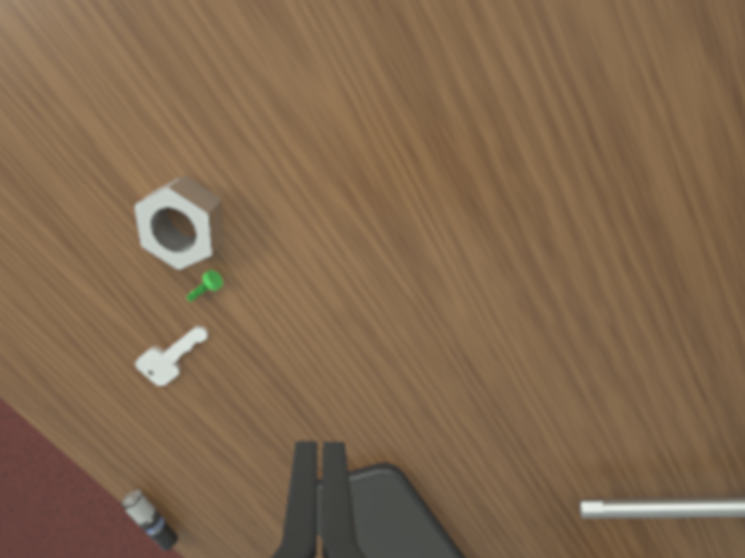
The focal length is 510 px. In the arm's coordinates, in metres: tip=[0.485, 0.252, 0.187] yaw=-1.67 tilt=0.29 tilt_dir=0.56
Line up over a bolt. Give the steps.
Bolt: at (211, 282)
Going straight down, the gripper lands at: (370, 250)
Gap right in the picture: about -0.072 m
Gap up in the picture: about -0.018 m
Picture right, in the arm's axes = (cos(yaw), sin(yaw)) = (cos(-1.67), sin(-1.67)) = (-0.099, -0.995)
Picture up, in the arm's axes = (-sin(yaw), cos(yaw)) = (0.995, -0.099)
Move = gap right * picture right + gap up * picture up = -0.072 * (-0.099, -0.995) + (-0.018) * (0.995, -0.099) = (-0.011, 0.073) m
Target = tip + move = (0.485, 0.252) + (-0.011, 0.073) = (0.474, 0.325) m
Length of the move = sqrt((-0.011)^2 + 0.073^2) = 0.074 m
Already lined up (within 0.02 m)? 0.074 >= 0.02, so no
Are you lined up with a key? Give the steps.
Key: at (166, 361)
Going straight down, the gripper lands at: (370, 250)
Gap right in the picture: about -0.106 m
Gap up in the picture: about -0.075 m
Picture right, in the arm's axes = (cos(yaw), sin(yaw)) = (cos(-1.67), sin(-1.67)) = (-0.099, -0.995)
Picture up, in the arm's axes = (-sin(yaw), cos(yaw)) = (0.995, -0.099)
Move = gap right * picture right + gap up * picture up = -0.106 * (-0.099, -0.995) + (-0.075) * (0.995, -0.099) = (-0.064, 0.113) m
Target = tip + move = (0.485, 0.252) + (-0.064, 0.113) = (0.421, 0.365) m
Length of the move = sqrt((-0.064)^2 + 0.113^2) = 0.130 m
Lined up (within 0.02 m)? 0.130 >= 0.02, so no
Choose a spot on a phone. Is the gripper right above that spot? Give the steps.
Phone: at (413, 551)
Going straight down, the gripper lands at: (370, 250)
Gap right in the picture: about 0.041 m
Gap up in the picture: about -0.199 m
Picture right, in the arm's axes = (cos(yaw), sin(yaw)) = (cos(-1.67), sin(-1.67)) = (-0.099, -0.995)
Picture up, in the arm's axes = (-sin(yaw), cos(yaw)) = (0.995, -0.099)
Move = gap right * picture right + gap up * picture up = 0.041 * (-0.099, -0.995) + (-0.199) * (0.995, -0.099) = (-0.202, -0.021) m
Target = tip + move = (0.485, 0.252) + (-0.202, -0.021) = (0.283, 0.231) m
Length of the move = sqrt((-0.202)^2 + (-0.021)^2) = 0.203 m
Lined up (within 0.02 m)? 0.203 >= 0.02, so no
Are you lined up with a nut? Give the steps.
Nut: at (166, 233)
Going straight down, the gripper lands at: (370, 250)
Gap right in the picture: about -0.090 m
Gap up in the picture: about 0.004 m
Picture right, in the arm's axes = (cos(yaw), sin(yaw)) = (cos(-1.67), sin(-1.67)) = (-0.099, -0.995)
Picture up, in the arm's axes = (-sin(yaw), cos(yaw)) = (0.995, -0.099)
Move = gap right * picture right + gap up * picture up = -0.090 * (-0.099, -0.995) + 0.004 * (0.995, -0.099) = (0.013, 0.089) m
Target = tip + move = (0.485, 0.252) + (0.013, 0.089) = (0.498, 0.341) m
Length of the move = sqrt(0.013^2 + 0.089^2) = 0.090 m
Lined up (within 0.02 m)? 0.090 >= 0.02, so no
